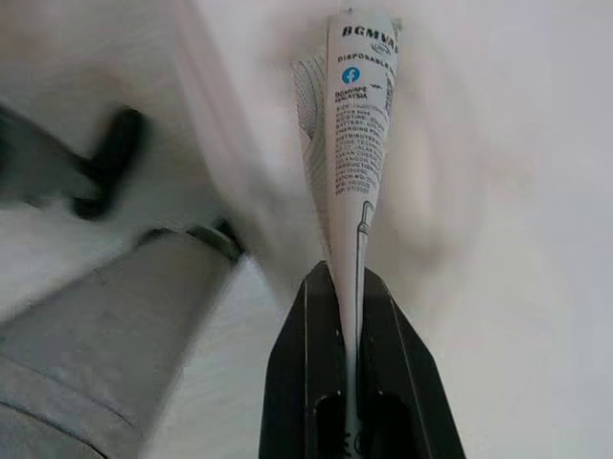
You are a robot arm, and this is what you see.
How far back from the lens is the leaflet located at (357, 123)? Its depth is about 10.6 centimeters.
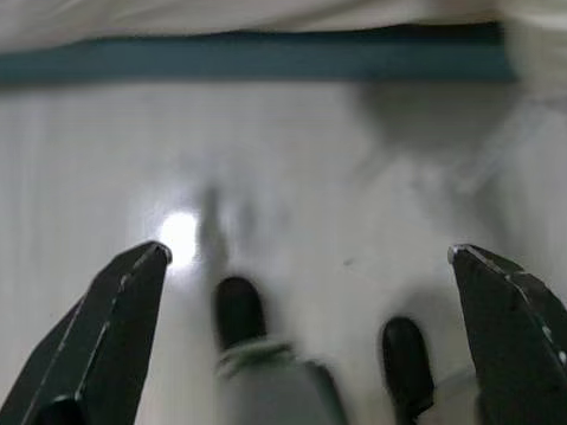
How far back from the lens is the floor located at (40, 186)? Its depth is about 64.8 centimeters.
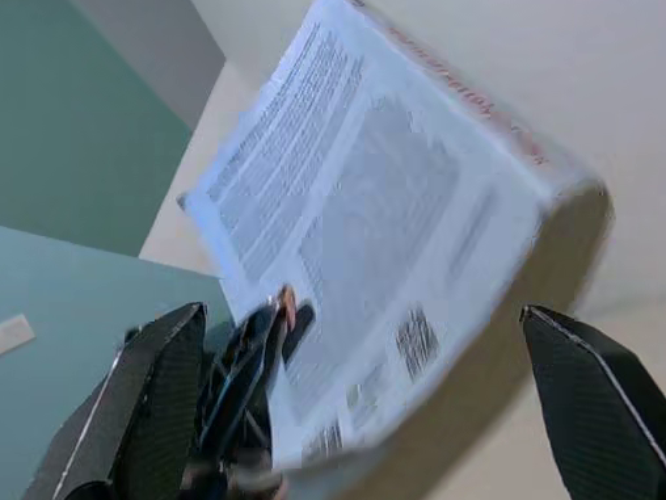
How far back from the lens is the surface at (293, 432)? Its depth is about 20.2 centimeters.
